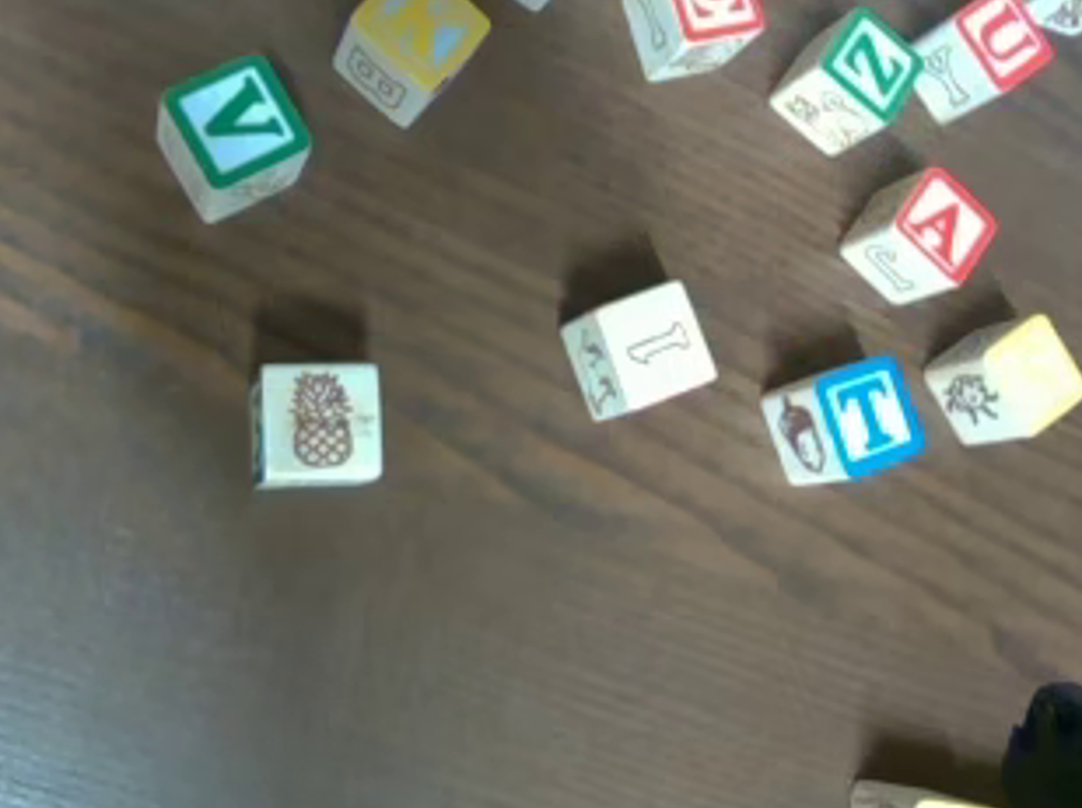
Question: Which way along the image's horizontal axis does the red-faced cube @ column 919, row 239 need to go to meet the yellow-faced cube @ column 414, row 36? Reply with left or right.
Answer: left

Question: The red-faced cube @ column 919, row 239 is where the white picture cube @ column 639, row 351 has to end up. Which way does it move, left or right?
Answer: right

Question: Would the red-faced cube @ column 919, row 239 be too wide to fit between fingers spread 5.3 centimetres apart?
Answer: no

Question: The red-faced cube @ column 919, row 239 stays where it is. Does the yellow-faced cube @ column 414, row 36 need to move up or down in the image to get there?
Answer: down

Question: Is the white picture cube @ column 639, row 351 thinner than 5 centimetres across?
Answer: yes

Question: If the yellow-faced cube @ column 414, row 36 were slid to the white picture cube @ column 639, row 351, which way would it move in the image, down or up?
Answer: down

